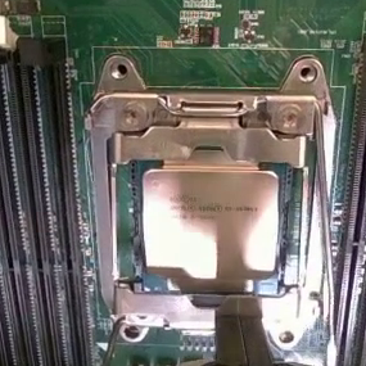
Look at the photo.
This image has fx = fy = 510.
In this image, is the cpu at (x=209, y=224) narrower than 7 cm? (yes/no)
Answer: yes
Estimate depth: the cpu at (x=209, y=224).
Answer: I'd estimate 16.0 cm.
